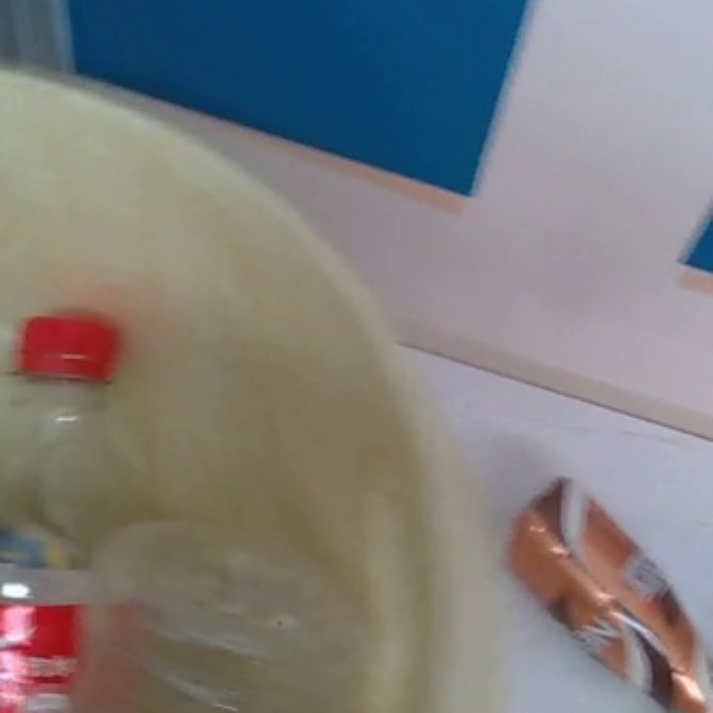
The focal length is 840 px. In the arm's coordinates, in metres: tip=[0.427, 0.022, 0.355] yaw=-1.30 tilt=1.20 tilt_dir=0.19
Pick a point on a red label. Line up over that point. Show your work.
Red label: at (35, 639)
Spot straight below the gripper: below the image
Gap right in the image ~ -0.073 m
Gap up in the image ~ 0.051 m
Image right, in the arm's axes = (cos(yaw), sin(yaw)) = (cos(-1.30), sin(-1.30)) = (0.267, -0.964)
Image up, in the arm's axes = (-sin(yaw), cos(yaw)) = (0.964, 0.267)
Move = gap right * image right + gap up * image up = -0.073 * (0.267, -0.964) + 0.051 * (0.964, 0.267) = (0.030, 0.084) m
Target = tip + move = (0.427, 0.022) + (0.030, 0.084) = (0.457, 0.106) m
Length of the move = sqrt(0.030**2 + 0.084**2) = 0.089 m
Lined up to begin with (within 0.02 m)? 0.089 >= 0.02, so no
